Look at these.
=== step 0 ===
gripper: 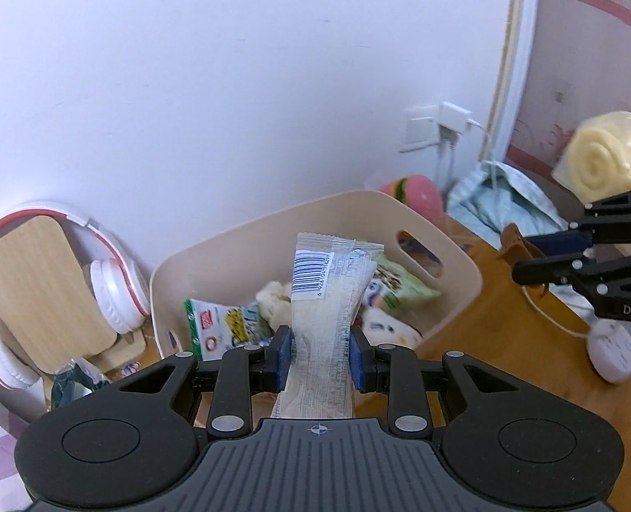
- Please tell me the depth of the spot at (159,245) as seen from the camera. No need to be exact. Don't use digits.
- Thirty-four centimetres.
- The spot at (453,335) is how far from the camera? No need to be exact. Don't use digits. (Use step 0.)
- Thirty-seven centimetres.
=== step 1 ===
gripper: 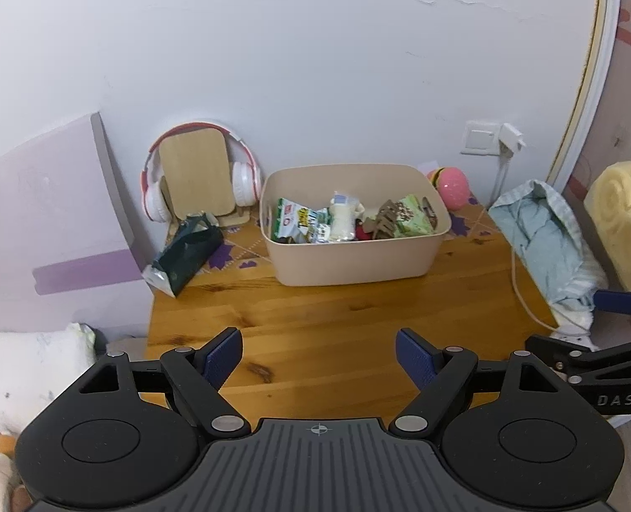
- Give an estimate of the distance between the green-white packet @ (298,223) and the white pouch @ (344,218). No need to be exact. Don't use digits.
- Eight centimetres.
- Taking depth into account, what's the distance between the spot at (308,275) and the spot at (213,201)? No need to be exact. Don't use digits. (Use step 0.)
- Twenty-seven centimetres.
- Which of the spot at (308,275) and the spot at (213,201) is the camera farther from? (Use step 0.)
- The spot at (213,201).
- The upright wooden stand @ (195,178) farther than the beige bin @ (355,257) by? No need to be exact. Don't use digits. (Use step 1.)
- Eleven centimetres.
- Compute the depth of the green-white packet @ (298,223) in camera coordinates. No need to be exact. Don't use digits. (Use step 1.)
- Fifty-three centimetres.
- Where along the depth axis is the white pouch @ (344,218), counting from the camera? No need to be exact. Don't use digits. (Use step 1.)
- Fifty-three centimetres.
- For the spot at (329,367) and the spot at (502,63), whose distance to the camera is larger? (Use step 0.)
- The spot at (502,63).
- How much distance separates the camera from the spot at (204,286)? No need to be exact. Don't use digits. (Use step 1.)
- Forty-nine centimetres.
